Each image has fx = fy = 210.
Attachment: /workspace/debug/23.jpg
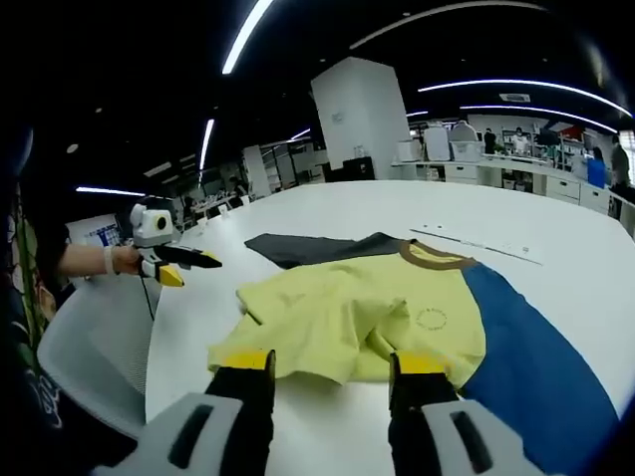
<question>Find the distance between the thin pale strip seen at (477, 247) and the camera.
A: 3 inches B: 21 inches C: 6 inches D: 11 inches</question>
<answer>D: 11 inches</answer>
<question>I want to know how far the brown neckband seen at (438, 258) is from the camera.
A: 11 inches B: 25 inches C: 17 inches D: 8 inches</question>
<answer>A: 11 inches</answer>
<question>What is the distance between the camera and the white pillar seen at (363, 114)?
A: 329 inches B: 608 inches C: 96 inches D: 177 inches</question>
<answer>C: 96 inches</answer>
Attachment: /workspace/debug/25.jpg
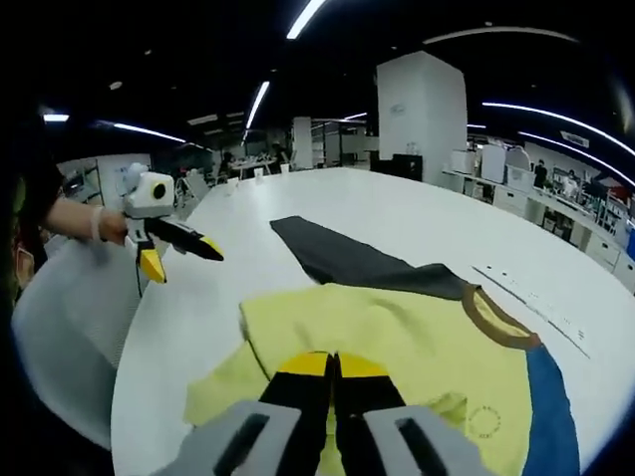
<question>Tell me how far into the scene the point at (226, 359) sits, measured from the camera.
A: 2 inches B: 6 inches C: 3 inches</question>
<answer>B: 6 inches</answer>
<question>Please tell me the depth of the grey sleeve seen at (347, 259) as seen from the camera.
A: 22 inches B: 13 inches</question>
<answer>B: 13 inches</answer>
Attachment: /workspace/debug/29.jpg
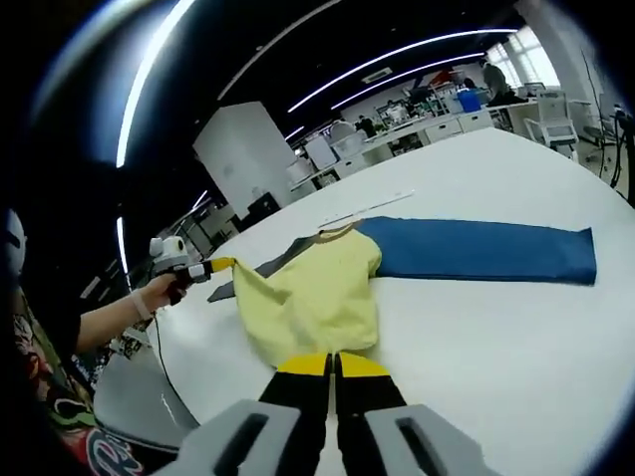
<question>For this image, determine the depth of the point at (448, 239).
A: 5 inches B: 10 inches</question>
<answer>B: 10 inches</answer>
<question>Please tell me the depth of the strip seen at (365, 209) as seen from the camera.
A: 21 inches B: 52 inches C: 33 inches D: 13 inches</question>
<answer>A: 21 inches</answer>
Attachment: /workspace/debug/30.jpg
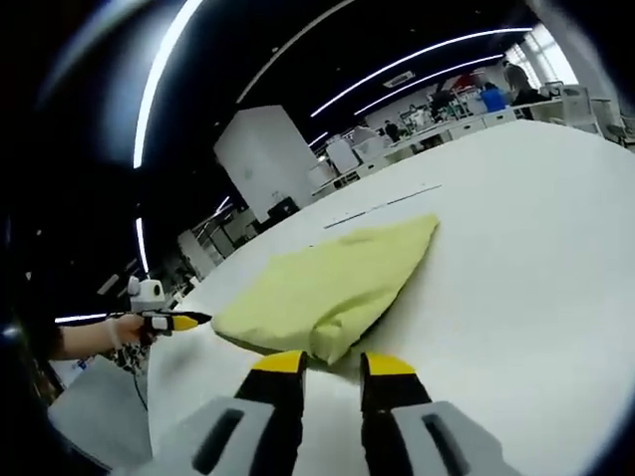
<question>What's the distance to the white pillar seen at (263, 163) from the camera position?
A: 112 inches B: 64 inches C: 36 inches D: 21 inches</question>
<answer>A: 112 inches</answer>
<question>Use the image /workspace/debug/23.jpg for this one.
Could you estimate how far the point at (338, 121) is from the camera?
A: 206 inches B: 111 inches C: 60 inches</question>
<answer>B: 111 inches</answer>
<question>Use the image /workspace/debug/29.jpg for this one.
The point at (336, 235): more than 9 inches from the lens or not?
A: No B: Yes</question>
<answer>B: Yes</answer>
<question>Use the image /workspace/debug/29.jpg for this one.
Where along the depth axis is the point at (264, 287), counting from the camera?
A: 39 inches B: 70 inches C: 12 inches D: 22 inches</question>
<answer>C: 12 inches</answer>
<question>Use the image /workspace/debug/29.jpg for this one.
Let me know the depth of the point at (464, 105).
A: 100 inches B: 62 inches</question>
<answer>B: 62 inches</answer>
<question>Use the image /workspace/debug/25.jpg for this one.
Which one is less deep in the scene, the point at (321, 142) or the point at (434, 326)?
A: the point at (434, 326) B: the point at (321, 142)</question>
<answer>A: the point at (434, 326)</answer>
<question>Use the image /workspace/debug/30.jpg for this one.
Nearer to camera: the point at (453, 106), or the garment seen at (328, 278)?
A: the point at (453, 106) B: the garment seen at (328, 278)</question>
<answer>B: the garment seen at (328, 278)</answer>
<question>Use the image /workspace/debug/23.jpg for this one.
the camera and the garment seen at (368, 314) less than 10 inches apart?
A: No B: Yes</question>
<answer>B: Yes</answer>
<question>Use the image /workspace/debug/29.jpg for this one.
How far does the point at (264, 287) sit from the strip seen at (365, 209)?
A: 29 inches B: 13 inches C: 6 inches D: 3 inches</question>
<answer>B: 13 inches</answer>
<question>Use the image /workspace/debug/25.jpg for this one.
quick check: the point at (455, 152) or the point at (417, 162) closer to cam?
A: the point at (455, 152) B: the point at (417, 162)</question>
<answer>A: the point at (455, 152)</answer>
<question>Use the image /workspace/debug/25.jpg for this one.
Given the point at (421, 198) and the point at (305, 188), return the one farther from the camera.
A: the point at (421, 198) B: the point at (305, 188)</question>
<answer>B: the point at (305, 188)</answer>
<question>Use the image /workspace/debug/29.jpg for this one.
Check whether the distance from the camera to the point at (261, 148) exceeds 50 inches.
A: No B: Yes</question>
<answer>B: Yes</answer>
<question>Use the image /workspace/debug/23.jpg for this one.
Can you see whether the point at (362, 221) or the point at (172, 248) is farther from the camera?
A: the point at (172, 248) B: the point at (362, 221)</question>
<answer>B: the point at (362, 221)</answer>
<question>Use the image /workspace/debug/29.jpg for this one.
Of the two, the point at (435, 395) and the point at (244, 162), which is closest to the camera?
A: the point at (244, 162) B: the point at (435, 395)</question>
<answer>B: the point at (435, 395)</answer>
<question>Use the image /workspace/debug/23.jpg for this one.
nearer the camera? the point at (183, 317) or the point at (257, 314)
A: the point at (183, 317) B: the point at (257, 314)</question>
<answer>B: the point at (257, 314)</answer>
